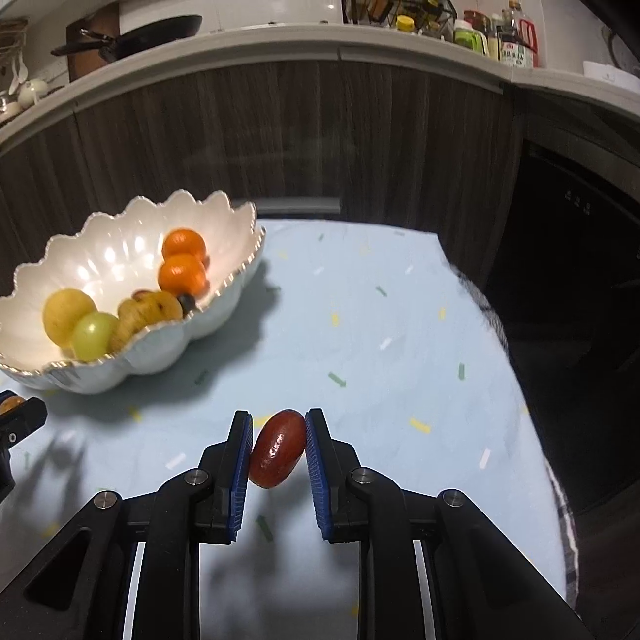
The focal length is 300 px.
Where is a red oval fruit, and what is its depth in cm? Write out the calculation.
Position in the image: (279, 447)
Endpoints: (257, 436), (298, 461)
Apparent size = √((298 - 257)² + (461 - 436)²) = 48 px
Physical size ≈ 1.8 cm
Distance = focal length × physical size / apparent size = 300 × 1.8 / 48 = 11.2 cm
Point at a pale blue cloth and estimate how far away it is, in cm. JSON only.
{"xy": [367, 305], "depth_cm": 25.8}
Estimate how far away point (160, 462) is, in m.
0.170
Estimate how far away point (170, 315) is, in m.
0.205
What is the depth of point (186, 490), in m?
0.068
